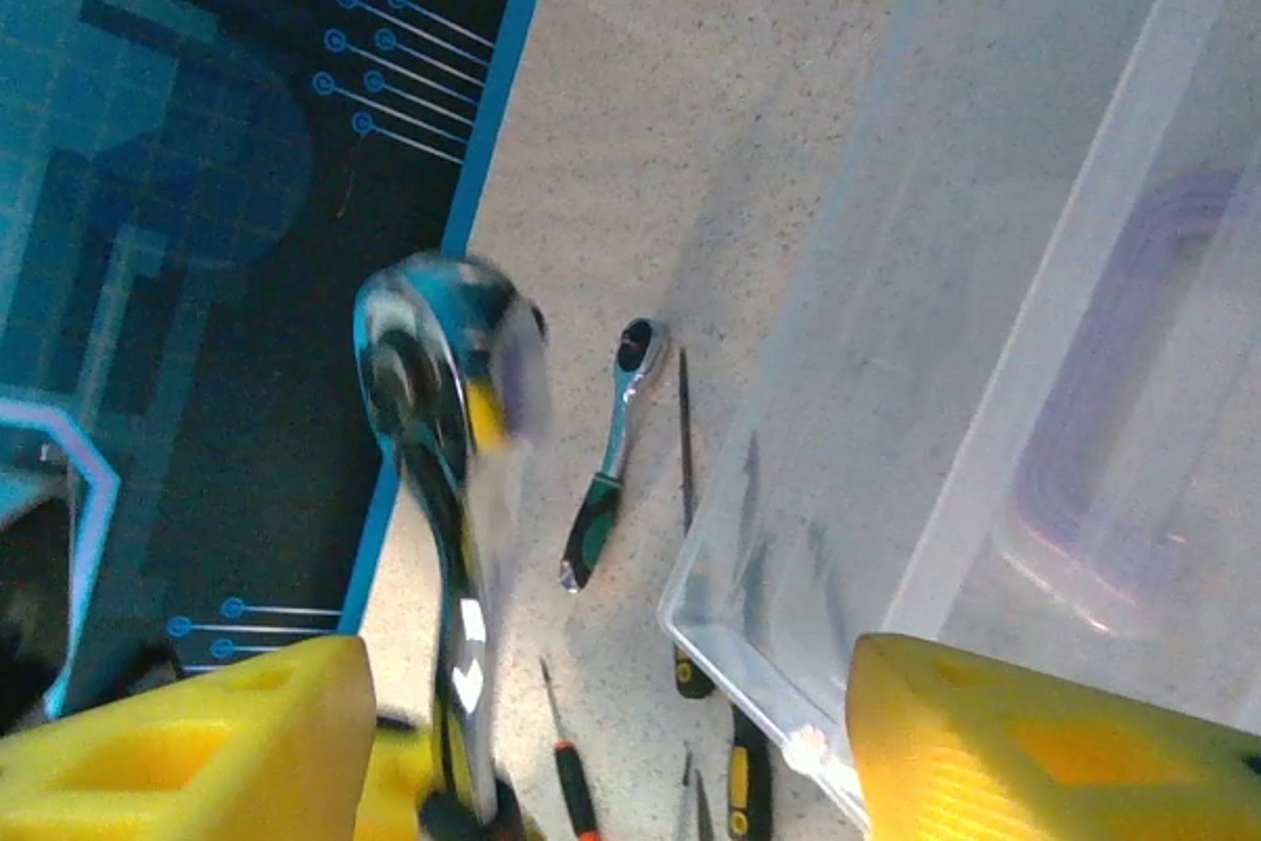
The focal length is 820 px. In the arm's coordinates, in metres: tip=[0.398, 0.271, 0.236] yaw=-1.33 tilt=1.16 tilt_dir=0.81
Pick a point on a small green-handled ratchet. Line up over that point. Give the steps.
Small green-handled ratchet: at (611, 459)
Where the gripper would land: (1249, 705)
Offset right in the picture ≈ -0.256 m
Offset up in the picture ≈ 0.134 m
Picture right, in the arm's axes = (cos(yaw), sin(yaw)) = (cos(-1.33), sin(-1.33)) = (0.238, -0.971)
Picture up, in the arm's axes = (-sin(yaw), cos(yaw)) = (0.971, 0.238)
Move = offset right * picture right + offset up * picture up = -0.256 * (0.238, -0.971) + 0.134 * (0.971, 0.238) = (0.069, 0.280) m
Target = tip + move = (0.398, 0.271) + (0.069, 0.280) = (0.467, 0.551) m
Distance to move = sqrt(0.069^2 + 0.280^2) = 0.288 m
Already lined up (within 0.02 m)? 0.288 >= 0.02, so no
